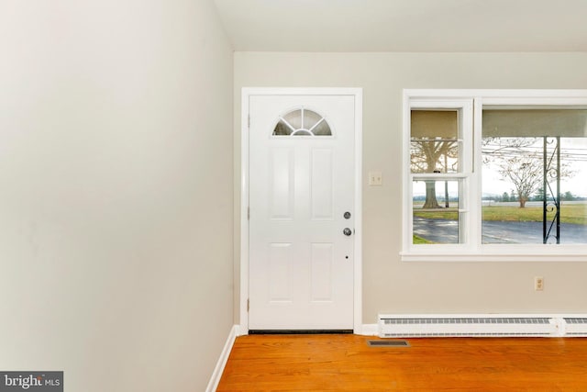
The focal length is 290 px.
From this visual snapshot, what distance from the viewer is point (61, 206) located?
2.16ft

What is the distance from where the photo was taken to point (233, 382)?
1.85 meters

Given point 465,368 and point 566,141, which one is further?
point 566,141

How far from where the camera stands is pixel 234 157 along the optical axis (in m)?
2.41

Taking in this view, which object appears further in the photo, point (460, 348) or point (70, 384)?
point (460, 348)

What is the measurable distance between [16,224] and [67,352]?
13.3 inches

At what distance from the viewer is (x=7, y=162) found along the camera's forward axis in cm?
54

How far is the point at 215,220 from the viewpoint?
1.89m

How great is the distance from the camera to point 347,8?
1.83 metres

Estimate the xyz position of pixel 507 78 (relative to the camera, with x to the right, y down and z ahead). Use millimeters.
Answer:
(1812, -993, 2418)

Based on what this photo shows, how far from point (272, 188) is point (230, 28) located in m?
1.23

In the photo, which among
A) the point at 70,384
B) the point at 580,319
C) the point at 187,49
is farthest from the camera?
the point at 580,319

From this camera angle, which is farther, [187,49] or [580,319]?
[580,319]

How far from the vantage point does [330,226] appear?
244cm

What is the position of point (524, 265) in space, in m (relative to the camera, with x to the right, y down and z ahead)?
(1.97, 0.59, 2.44)

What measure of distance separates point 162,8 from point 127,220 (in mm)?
844

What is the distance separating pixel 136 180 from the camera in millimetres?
948

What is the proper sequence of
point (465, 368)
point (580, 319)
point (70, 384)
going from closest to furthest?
1. point (70, 384)
2. point (465, 368)
3. point (580, 319)

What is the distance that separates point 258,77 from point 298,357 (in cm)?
223

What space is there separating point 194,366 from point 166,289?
1.88 ft

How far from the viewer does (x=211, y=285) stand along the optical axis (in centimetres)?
179

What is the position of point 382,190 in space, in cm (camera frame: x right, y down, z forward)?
(75, -5, 242)

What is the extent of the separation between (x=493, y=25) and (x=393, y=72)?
28.0 inches
